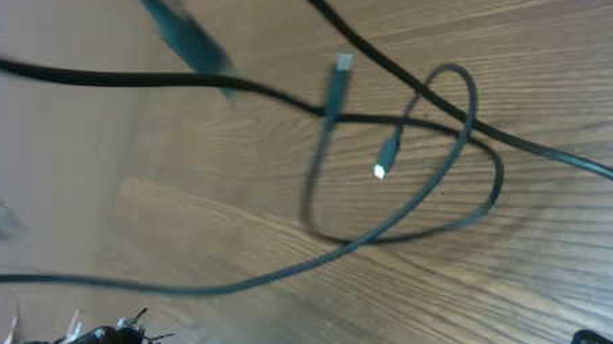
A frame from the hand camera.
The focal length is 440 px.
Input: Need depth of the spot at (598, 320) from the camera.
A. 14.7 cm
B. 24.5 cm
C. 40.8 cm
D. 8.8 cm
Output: B
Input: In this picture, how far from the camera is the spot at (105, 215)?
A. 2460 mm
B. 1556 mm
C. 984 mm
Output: C
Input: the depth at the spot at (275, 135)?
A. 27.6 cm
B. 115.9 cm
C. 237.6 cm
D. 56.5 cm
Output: D
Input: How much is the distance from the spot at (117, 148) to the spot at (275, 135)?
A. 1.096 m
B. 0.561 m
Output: B
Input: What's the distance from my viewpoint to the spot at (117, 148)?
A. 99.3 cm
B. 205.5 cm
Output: A
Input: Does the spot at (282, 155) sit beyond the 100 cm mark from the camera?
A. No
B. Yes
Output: A
